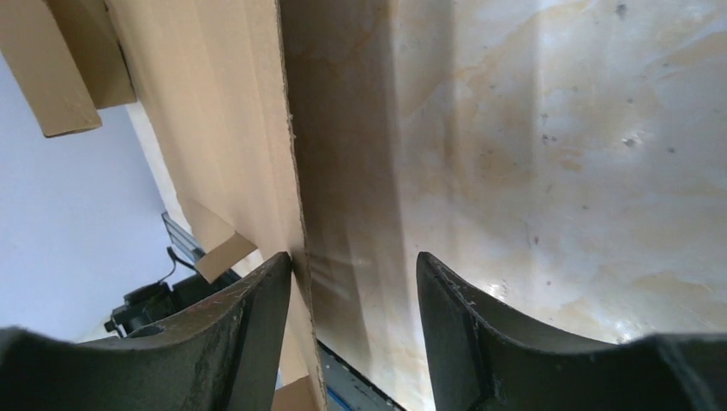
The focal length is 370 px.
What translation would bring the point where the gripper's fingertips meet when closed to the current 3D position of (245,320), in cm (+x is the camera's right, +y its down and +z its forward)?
(-2.4, 0.6, -6.1)

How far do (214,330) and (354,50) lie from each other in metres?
0.15

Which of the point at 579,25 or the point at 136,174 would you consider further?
the point at 136,174

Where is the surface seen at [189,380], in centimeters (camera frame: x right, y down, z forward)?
(-2.8, 2.8, 6.0)

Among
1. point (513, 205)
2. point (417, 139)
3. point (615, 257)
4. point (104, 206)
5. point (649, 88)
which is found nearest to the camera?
point (649, 88)

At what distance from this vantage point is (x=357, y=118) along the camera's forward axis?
0.20 meters

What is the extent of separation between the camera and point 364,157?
0.672 feet

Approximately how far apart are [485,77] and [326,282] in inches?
8.44

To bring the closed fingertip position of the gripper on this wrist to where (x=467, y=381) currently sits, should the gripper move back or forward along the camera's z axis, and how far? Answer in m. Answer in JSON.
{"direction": "back", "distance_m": 0.068}

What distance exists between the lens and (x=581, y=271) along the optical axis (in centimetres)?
13.6

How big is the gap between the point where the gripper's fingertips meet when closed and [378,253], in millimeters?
82

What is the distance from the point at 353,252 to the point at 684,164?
7.21 inches

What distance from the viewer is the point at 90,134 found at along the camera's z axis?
2.227 feet

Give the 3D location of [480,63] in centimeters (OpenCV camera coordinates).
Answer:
(4.3, -5.3, 13.5)

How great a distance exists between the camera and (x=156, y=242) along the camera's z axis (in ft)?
2.62

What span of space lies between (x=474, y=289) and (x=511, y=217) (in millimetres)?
58

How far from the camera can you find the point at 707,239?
0.341 ft

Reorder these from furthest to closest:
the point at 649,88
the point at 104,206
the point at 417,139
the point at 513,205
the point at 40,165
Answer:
the point at 104,206 > the point at 40,165 > the point at 417,139 > the point at 513,205 > the point at 649,88

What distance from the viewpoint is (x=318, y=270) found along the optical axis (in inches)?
12.08

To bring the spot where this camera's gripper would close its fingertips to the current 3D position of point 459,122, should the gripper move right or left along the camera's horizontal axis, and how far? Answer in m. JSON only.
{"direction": "right", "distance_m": 0.043}

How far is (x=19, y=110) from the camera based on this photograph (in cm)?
60.8

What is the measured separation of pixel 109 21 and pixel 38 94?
5.41 inches

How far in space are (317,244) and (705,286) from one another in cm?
22.7

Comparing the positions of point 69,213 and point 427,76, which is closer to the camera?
point 427,76

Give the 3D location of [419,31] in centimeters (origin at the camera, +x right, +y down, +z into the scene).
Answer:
(2.3, -7.1, 14.9)

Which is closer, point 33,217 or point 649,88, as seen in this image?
point 649,88

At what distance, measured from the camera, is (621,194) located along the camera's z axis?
0.12m
